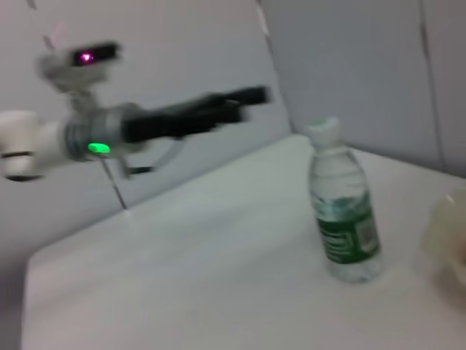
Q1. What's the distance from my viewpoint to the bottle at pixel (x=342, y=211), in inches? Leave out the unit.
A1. 17.1

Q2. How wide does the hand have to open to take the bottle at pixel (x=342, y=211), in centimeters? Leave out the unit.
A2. 5.7

